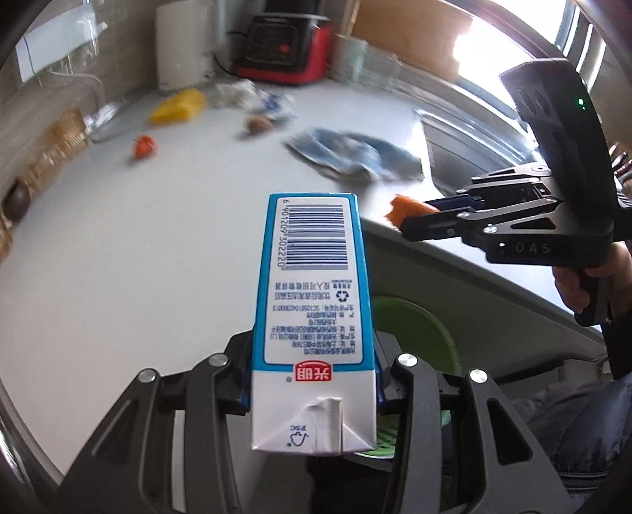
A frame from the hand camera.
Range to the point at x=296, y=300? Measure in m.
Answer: About 0.083 metres.
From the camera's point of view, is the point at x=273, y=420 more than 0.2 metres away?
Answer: no
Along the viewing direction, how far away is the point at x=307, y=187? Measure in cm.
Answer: 28.1 centimetres from the camera.
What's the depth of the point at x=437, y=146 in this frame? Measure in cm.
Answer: Its depth is about 58.0 centimetres.
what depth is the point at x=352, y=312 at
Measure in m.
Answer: It's roughly 0.080 metres from the lens.
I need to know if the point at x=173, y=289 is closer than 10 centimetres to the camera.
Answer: no
